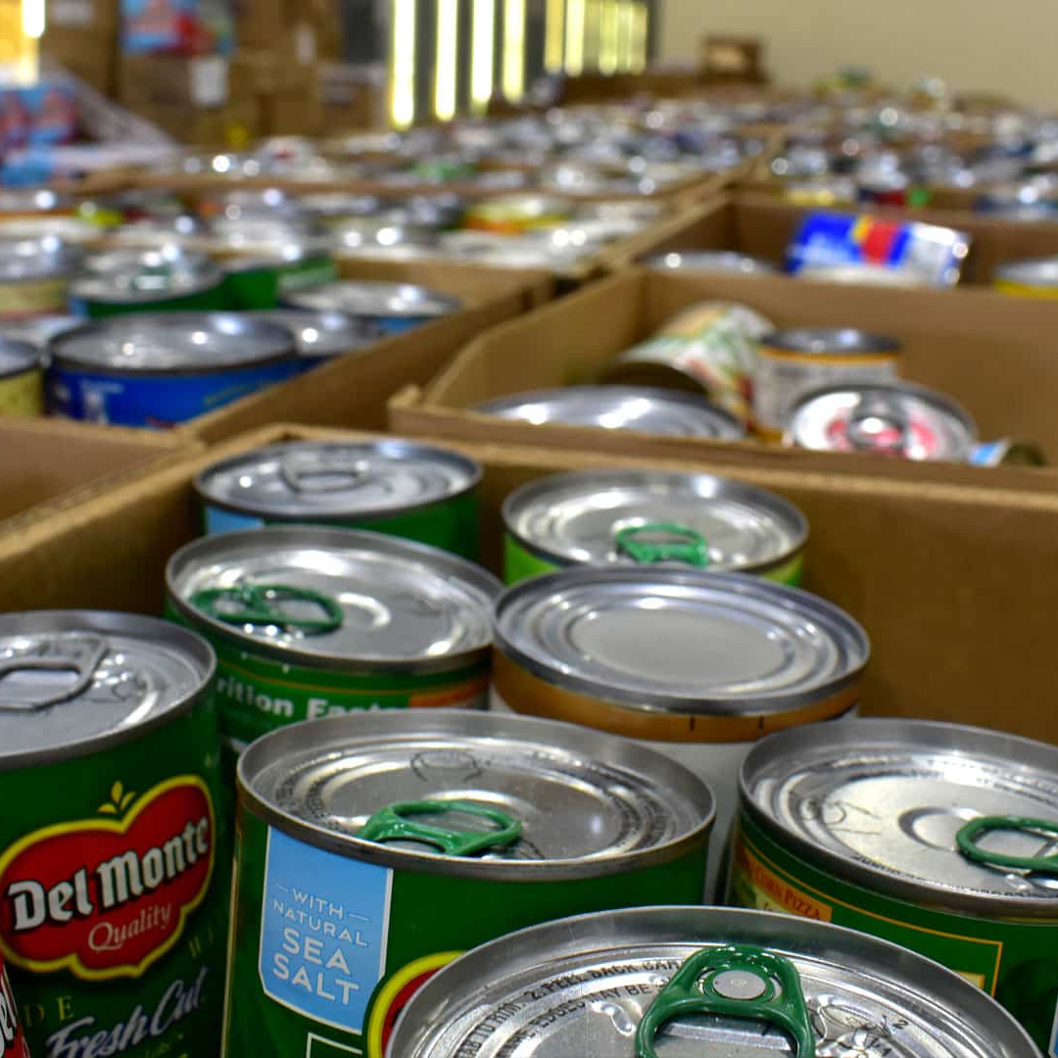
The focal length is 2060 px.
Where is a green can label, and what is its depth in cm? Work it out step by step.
Pixel: (382, 935)
Opposite edges: (235, 968), (705, 866)
Size in the image = √((705 − 235)² + (968 − 866)²) = 481 px
Physical size ≈ 7.5 cm
Depth = focal length × physical size ÷ size in the image = 2060 × 7.5 ÷ 481 = 32.1 cm
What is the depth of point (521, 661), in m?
0.391
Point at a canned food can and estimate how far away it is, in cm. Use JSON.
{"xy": [982, 866], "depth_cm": 34.6}
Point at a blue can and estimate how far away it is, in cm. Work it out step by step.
Pixel: (166, 365)
Opposite edges: (47, 381), (295, 349)
Size in the image = √((295 − 47)² + (381 − 349)²) = 250 px
Physical size ≈ 6.9 cm
Depth = focal length × physical size ÷ size in the image = 2060 × 6.9 ÷ 250 = 56.9 cm
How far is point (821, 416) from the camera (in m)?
0.647
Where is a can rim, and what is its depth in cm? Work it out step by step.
Pixel: (478, 729)
Opposite edges: (237, 774), (715, 812)
Size in the image = √((715 − 237)² + (812 − 774)²) = 480 px
Physical size ≈ 8.1 cm
Depth = focal length × physical size ÷ size in the image = 2060 × 8.1 ÷ 480 = 34.8 cm
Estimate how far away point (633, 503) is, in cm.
50.8
